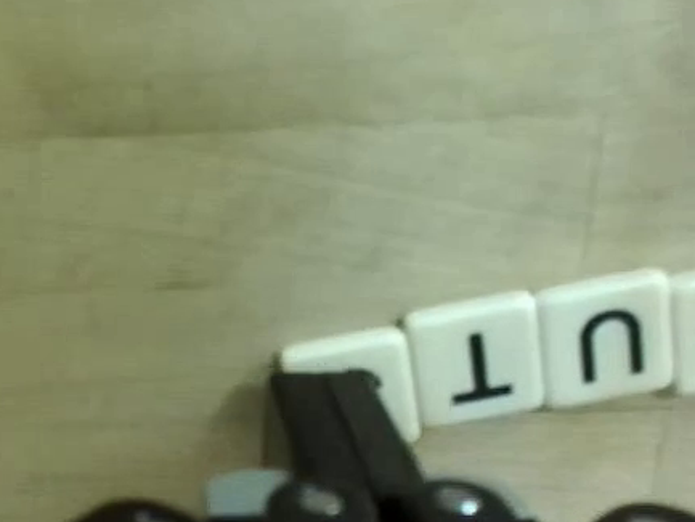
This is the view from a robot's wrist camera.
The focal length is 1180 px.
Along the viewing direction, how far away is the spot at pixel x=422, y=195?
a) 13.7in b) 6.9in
b
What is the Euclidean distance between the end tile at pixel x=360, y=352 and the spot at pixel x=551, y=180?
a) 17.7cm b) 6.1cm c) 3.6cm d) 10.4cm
c
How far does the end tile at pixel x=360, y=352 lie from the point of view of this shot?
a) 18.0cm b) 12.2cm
a
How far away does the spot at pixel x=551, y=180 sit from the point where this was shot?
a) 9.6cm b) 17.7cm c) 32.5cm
b
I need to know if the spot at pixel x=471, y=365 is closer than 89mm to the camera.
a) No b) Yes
a
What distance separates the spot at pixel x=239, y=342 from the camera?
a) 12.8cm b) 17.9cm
b
